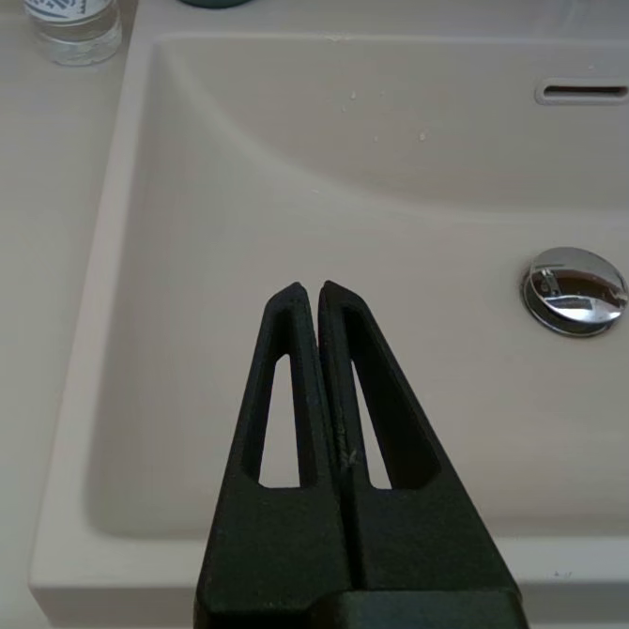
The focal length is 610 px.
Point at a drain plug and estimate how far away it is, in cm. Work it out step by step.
Pixel: (575, 289)
Edge pixels: (529, 265), (618, 319)
Size in the image = √((618 - 529)² + (319 - 265)²) = 104 px
True size ≈ 6.9 cm
Distance = focal length · true size / size in the image = 610 · 6.9 / 104 = 40.5 cm
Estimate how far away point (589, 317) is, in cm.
41.5
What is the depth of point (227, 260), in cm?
40.6
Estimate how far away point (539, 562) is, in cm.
20.3
